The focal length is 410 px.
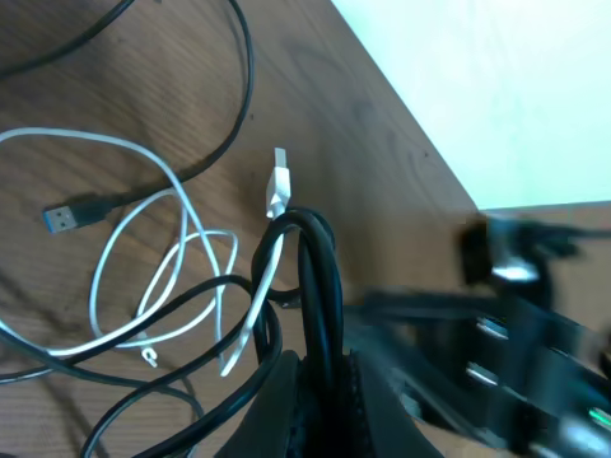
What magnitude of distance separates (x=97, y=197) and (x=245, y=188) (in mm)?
127

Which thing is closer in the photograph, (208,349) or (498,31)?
(208,349)

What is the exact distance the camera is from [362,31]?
51.8 centimetres

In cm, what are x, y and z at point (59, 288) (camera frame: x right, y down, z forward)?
(-14.0, 3.4, 24.1)

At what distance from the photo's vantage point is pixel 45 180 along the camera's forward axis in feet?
0.78

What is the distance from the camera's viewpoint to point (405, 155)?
0.63 metres

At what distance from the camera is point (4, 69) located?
224mm

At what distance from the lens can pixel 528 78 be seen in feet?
1.75

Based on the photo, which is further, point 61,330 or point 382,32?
point 382,32

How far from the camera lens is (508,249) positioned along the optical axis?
229 mm

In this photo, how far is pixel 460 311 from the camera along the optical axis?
0.20m

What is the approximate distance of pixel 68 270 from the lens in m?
0.25

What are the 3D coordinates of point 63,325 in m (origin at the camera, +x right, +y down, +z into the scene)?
(-0.139, 0.055, 0.243)

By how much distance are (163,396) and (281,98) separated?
27.8 centimetres

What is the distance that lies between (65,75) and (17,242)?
0.10m

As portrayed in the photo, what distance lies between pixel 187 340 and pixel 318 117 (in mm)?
268
